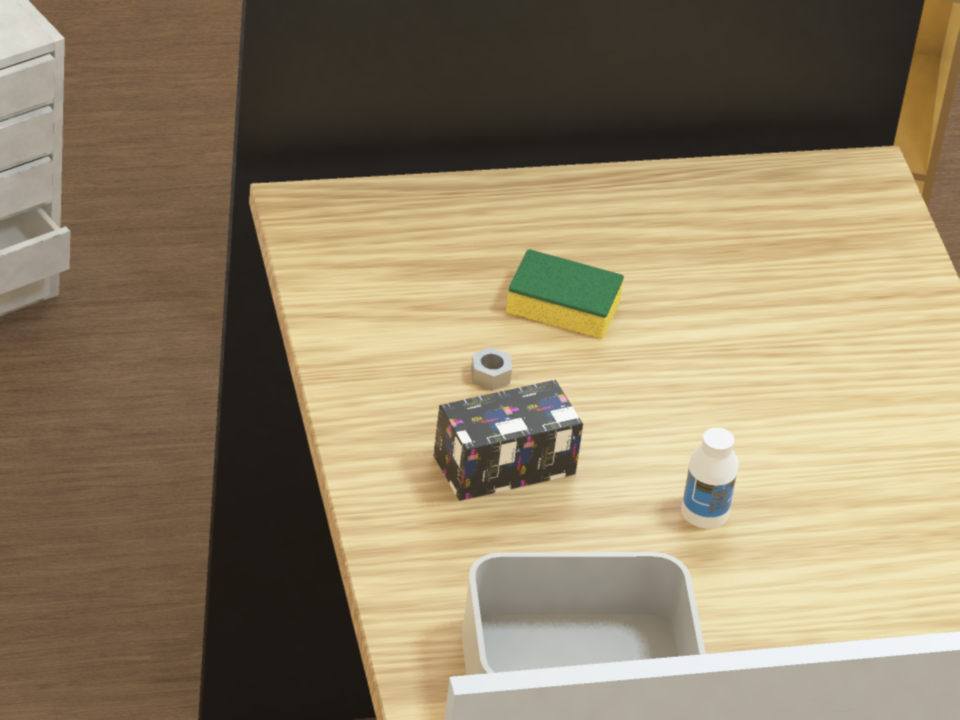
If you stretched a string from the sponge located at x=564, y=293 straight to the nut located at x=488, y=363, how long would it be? 0.12 meters
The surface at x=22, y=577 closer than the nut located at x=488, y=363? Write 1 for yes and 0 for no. 0
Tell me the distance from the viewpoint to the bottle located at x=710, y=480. 3.56 meters
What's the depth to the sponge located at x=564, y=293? 3.79 meters
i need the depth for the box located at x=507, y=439 3.57 meters
